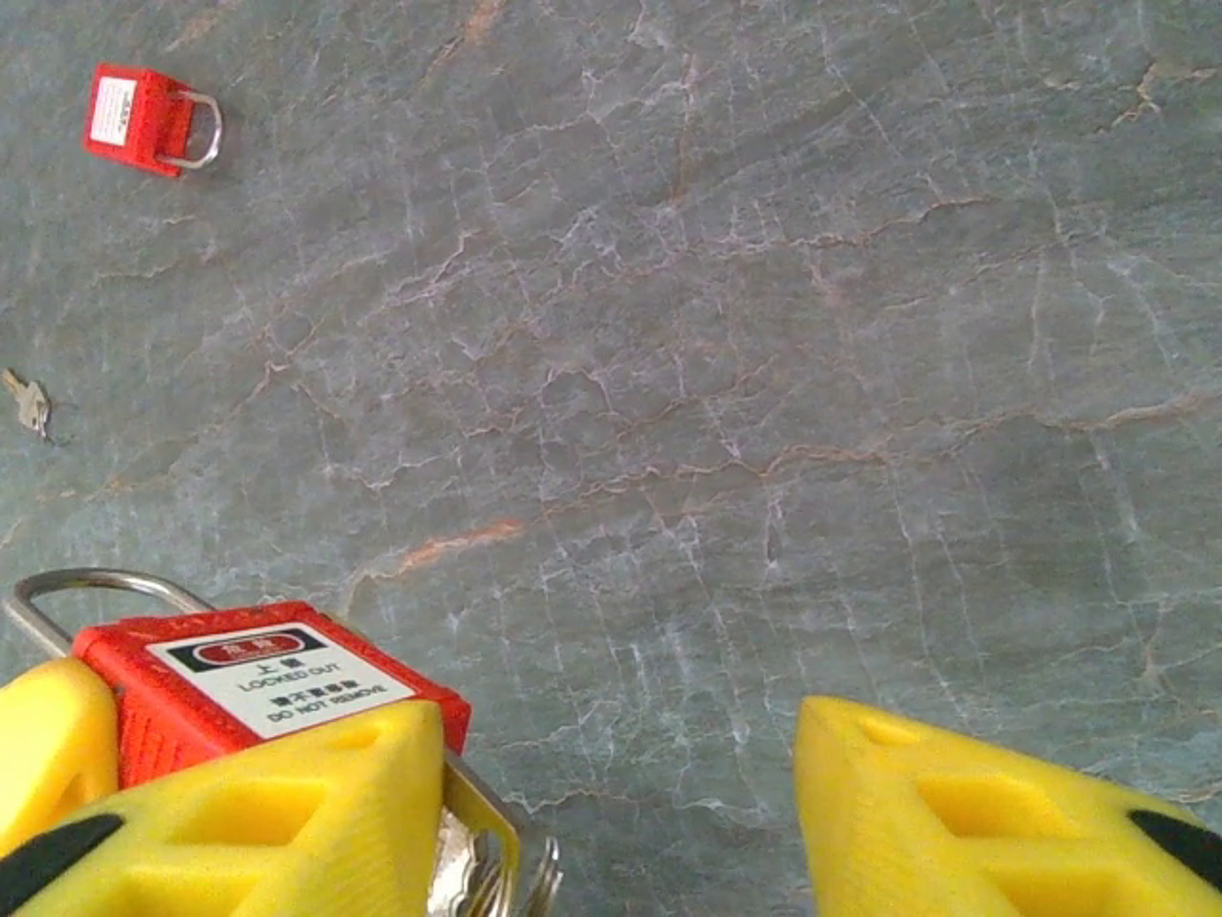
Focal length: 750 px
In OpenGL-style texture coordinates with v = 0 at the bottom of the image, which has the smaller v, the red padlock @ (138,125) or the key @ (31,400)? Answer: the key
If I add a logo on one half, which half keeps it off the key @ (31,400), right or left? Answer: right
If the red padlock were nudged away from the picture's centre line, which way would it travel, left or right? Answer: left
